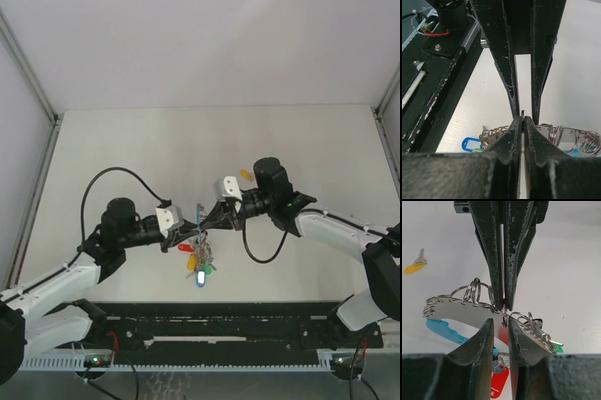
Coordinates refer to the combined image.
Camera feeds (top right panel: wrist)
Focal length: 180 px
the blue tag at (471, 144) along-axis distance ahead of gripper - 5.2 centimetres.
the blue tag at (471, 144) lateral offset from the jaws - Left 8.9 centimetres.
